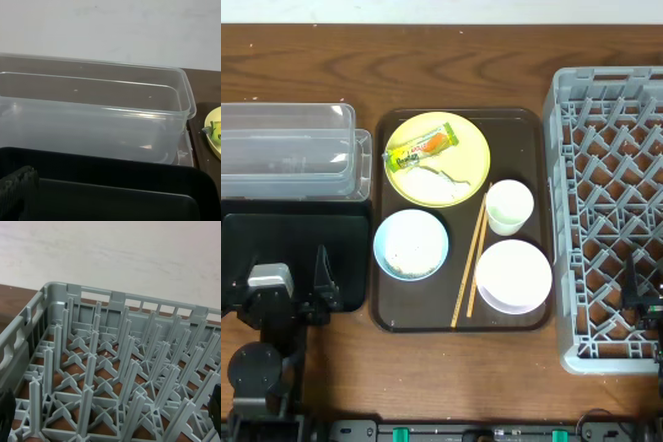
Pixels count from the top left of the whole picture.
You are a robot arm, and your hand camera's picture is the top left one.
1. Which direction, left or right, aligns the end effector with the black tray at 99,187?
left
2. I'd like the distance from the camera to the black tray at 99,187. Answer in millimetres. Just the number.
277
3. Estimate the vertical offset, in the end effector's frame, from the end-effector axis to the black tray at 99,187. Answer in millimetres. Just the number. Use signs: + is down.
149
